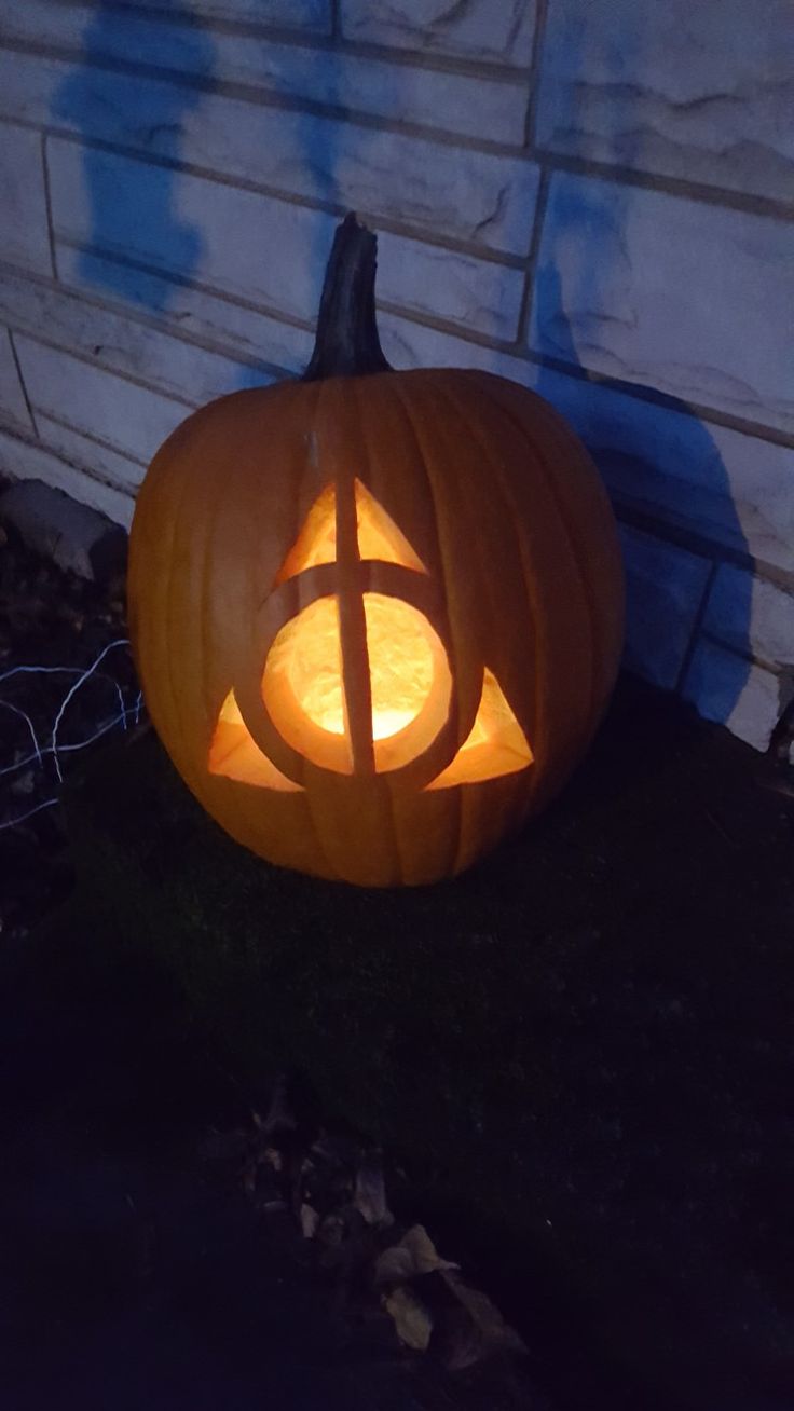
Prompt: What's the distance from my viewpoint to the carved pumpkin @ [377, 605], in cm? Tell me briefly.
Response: From the lens, the carved pumpkin @ [377, 605] is about 77.3 centimeters away.

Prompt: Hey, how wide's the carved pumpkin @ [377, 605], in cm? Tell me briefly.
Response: Side to side, the width of the carved pumpkin @ [377, 605] is about 28.3 centimeters.

